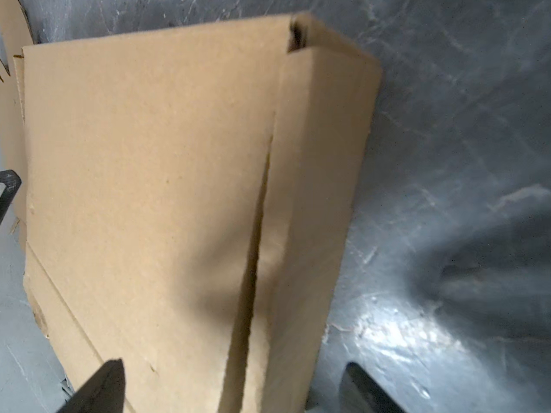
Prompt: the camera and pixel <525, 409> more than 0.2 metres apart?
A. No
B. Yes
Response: A.

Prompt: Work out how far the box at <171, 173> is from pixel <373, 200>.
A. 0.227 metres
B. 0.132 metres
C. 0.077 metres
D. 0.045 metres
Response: C.

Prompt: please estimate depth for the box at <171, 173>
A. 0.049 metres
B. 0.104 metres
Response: B.

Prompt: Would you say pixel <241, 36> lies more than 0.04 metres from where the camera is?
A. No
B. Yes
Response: B.

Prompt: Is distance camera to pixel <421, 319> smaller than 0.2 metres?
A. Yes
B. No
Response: A.

